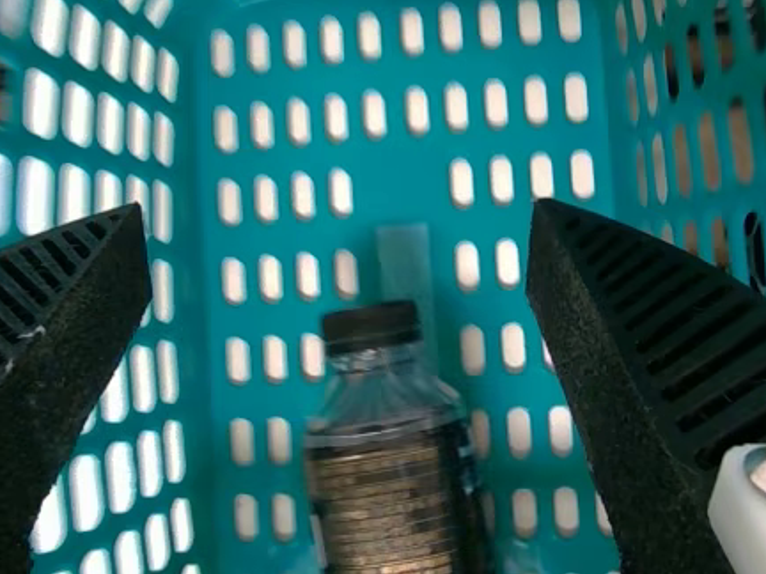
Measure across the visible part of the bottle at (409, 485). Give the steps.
Real span ≈ 6.0 cm
Opposite edges: (313, 504), (475, 473)
Apparent span = √((475 - 313)² + (504 - 473)²) = 165 px
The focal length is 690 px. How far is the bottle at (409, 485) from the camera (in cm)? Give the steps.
Depth = focal length · real span / apparent span = 690 · 6.0 / 165 = 25.1 cm
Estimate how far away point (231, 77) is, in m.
0.33
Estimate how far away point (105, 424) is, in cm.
25.3
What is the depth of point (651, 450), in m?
0.08
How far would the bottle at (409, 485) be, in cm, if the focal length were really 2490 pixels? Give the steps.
Depth = focal length · real span / apparent span = 2490 · 6.0 / 165 = 90.5 cm
